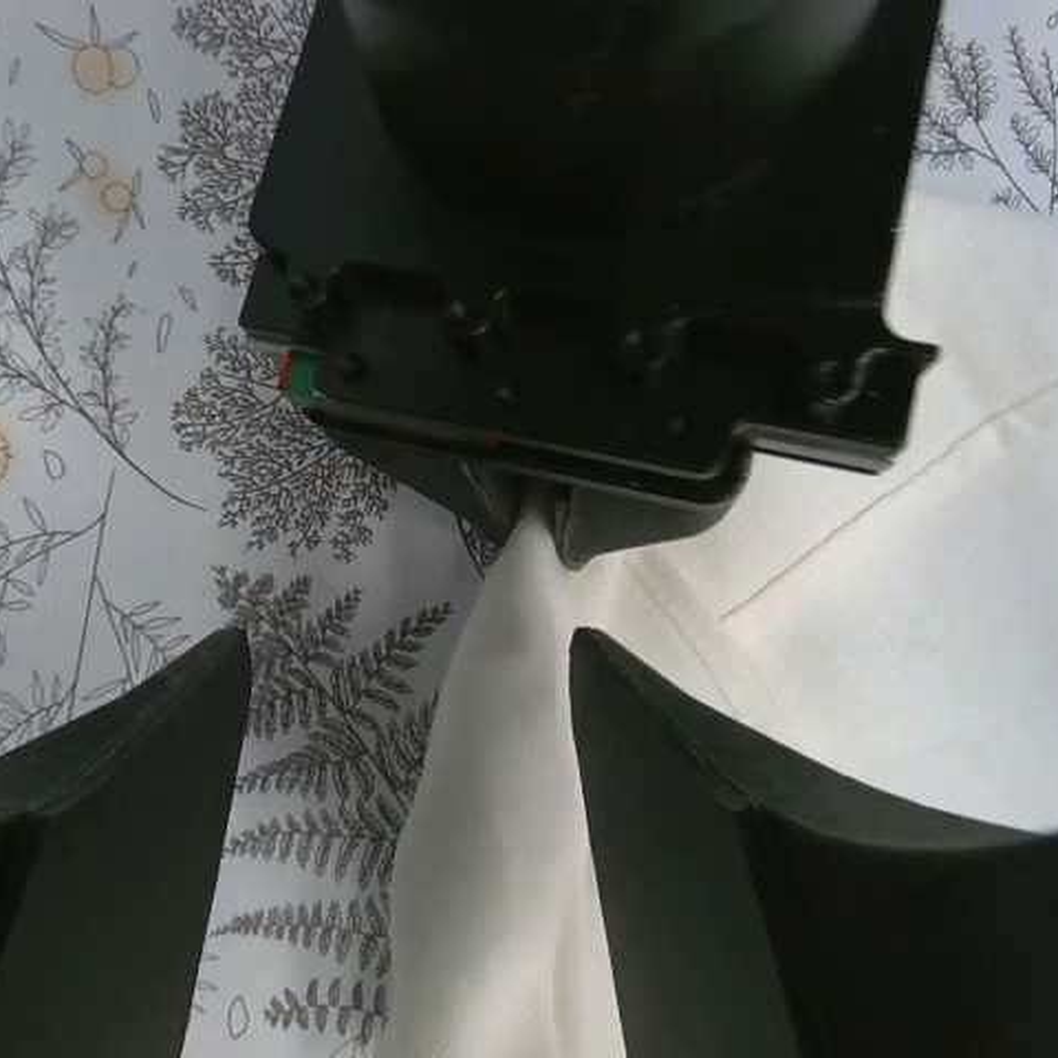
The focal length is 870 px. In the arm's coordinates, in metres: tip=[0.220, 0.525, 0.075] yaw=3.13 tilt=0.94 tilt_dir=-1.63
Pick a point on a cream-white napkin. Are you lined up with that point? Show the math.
Cream-white napkin: at (911, 622)
Where the gripper would land if it went straight down: (394, 636)
Error right in the image ~ 0.126 m
Error up in the image ~ 0.003 m
Image right, in the arm's axes = (cos(yaw), sin(yaw)) = (cos(3.13), sin(3.13)) = (-1.000, 0.012)
Image up, in the arm's axes = (-sin(yaw), cos(yaw)) = (-0.012, -1.000)
Move = error right * image right + error up * image up = 0.126 * (-1.000, 0.012) + 0.003 * (-0.012, -1.000) = (-0.126, -0.001) m
New position = tip + move = (0.220, 0.525) + (-0.126, -0.001) = (0.094, 0.524) m
Length of the move = sqrt((-0.126)**2 + (-0.001)**2) = 0.126 m
Lined up (within 0.02 m)? 0.126 >= 0.02, so no
